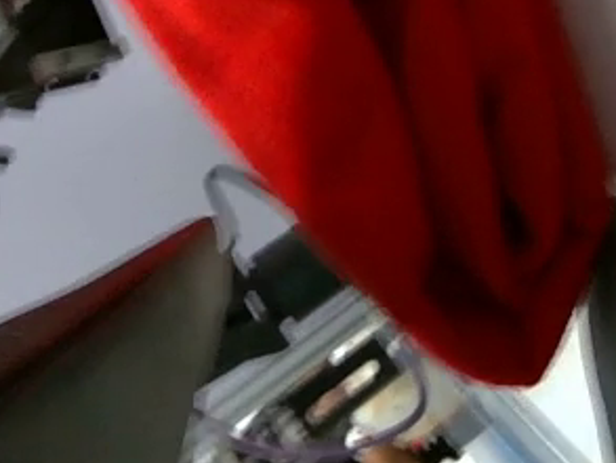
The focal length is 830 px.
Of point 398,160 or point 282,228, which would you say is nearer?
point 398,160

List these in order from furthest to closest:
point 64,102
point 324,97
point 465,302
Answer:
point 64,102
point 465,302
point 324,97

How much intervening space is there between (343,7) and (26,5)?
0.326 meters

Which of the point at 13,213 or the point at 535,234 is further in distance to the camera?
the point at 13,213

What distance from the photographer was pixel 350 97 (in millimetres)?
101

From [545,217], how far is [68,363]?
0.066 m

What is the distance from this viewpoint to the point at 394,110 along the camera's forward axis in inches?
4.15

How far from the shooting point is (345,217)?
109mm

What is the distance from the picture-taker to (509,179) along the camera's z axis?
11.5 centimetres

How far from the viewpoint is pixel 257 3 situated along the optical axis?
95 mm

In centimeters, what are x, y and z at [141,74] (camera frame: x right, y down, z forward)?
(-16.6, -15.9, 85.1)

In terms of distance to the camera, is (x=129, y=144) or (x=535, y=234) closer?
(x=535, y=234)

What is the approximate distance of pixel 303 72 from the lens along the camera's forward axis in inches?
3.83

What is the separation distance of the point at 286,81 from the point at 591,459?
0.831ft

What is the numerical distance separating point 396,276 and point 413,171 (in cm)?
1.5

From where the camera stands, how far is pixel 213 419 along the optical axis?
0.996m

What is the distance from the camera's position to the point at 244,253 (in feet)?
3.097

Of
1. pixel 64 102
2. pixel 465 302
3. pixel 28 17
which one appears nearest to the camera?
pixel 465 302

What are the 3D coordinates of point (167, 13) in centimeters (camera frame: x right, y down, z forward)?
(-1.7, -2.7, 10.4)

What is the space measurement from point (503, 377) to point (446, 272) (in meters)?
0.019

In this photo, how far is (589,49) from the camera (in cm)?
10.7

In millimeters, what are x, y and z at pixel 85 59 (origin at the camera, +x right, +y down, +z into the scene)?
(-103, -80, 395)
